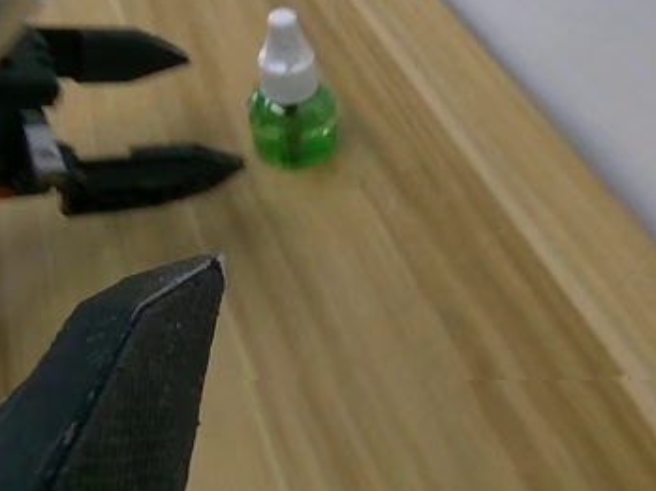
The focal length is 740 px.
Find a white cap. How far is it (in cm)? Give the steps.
Pixel: (290, 78)
Opposite edges: (284, 8), (291, 103)
Apparent size = sqrt((291 - 284)**2 + (103 - 8)**2) = 95 px
Real size ~ 4.4 cm
Distance from the camera = focal length * real size / apparent size = 740 * 4.4 / 95 = 34.3 cm
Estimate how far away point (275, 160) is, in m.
0.36
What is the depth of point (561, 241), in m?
0.34
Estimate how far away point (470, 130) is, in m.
0.39
